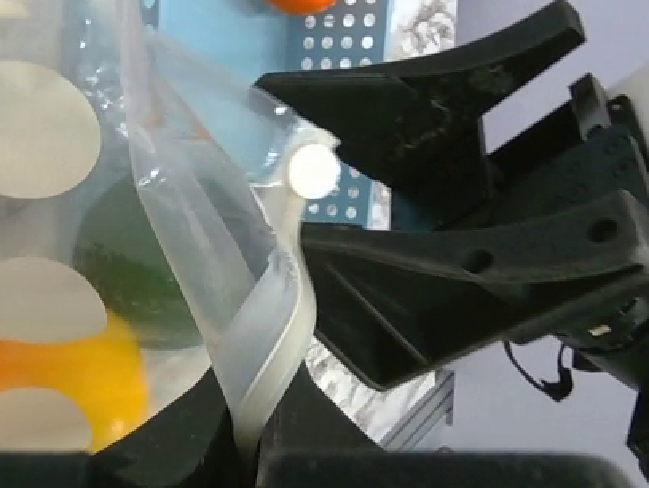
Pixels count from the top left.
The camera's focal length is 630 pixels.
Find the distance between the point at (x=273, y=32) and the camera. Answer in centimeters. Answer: The camera is 45.6cm from the point at (x=273, y=32).
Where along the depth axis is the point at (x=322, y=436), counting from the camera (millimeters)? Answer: Approximately 82mm.
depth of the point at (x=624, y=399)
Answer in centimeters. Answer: Approximately 78.5cm.
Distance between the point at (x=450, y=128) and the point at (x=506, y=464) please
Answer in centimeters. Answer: Roughly 23.1cm in a straight line.
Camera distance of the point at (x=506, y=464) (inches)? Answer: Looks like 1.3in.
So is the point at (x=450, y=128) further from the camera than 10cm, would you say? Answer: yes
